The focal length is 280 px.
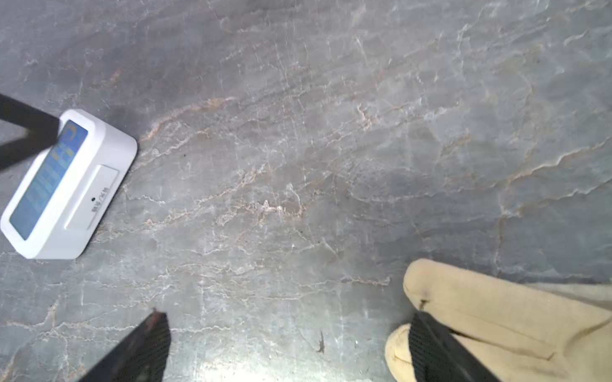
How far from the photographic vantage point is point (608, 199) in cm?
19.0

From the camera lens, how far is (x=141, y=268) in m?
0.26

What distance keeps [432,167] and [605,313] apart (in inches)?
4.58

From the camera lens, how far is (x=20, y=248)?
24.1 centimetres

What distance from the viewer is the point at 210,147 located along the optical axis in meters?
0.28

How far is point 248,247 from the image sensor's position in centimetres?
24.1

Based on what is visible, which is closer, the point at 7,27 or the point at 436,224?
the point at 436,224

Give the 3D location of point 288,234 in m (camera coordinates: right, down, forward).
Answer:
(-0.015, 0.033, 0.235)

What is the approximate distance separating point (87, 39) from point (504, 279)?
0.54 metres

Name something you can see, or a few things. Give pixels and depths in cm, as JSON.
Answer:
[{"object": "cream work glove", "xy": [513, 339], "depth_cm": 17.5}]

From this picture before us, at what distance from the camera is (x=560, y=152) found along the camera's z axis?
0.20 m

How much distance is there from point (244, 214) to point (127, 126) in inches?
7.53

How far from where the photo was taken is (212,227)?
0.25 meters

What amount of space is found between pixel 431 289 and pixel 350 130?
0.13m

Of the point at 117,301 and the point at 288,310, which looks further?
the point at 117,301

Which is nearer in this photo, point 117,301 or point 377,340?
point 377,340

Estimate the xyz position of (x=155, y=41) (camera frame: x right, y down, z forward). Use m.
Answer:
(-0.192, -0.177, 0.333)

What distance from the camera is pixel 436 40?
241mm
